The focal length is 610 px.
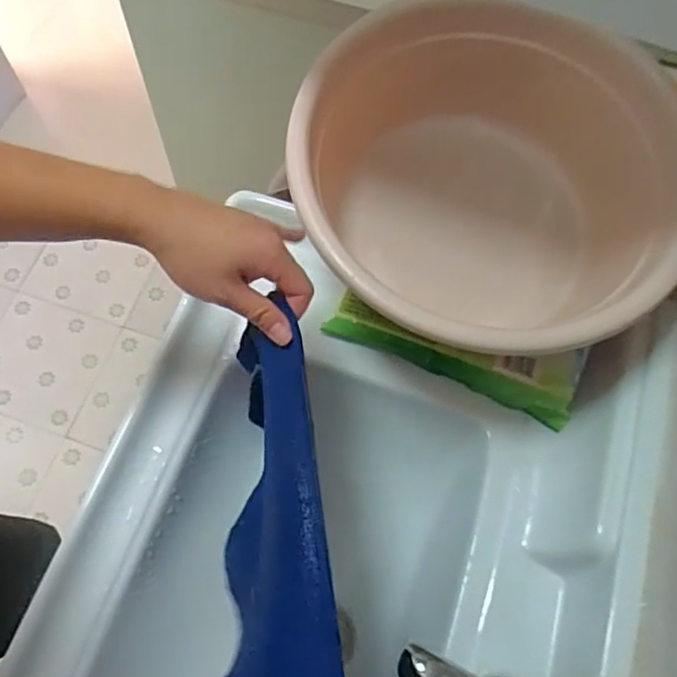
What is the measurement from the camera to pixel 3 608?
707 mm

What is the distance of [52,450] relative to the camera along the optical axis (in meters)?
1.363

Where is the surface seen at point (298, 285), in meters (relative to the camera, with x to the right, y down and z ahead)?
(-0.030, -0.039, 0.450)

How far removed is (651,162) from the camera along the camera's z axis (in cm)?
63.2

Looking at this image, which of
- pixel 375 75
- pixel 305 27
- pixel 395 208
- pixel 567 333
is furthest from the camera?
pixel 305 27

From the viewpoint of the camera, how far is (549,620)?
0.552 meters

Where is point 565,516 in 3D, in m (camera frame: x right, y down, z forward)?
(0.207, 0.163, 0.571)

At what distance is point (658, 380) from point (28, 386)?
1324 mm

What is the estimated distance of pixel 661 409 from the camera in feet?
1.891

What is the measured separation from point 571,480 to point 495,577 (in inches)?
4.57

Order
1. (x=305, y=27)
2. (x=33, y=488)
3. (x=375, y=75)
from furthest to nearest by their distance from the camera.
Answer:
(x=33, y=488), (x=305, y=27), (x=375, y=75)

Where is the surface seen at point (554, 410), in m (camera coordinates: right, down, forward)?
(0.212, 0.071, 0.613)

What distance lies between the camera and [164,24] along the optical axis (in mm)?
840

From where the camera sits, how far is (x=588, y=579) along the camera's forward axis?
0.546 m

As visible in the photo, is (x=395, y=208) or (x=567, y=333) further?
(x=395, y=208)

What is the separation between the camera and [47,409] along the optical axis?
1404 mm

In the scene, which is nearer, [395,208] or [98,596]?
[98,596]

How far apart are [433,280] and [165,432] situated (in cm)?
33.9

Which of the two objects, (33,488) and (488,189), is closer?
(488,189)

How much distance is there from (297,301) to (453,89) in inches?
13.14

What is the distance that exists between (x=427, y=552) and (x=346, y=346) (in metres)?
0.231

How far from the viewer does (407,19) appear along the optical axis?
0.575 meters

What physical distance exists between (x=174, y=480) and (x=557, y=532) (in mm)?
365
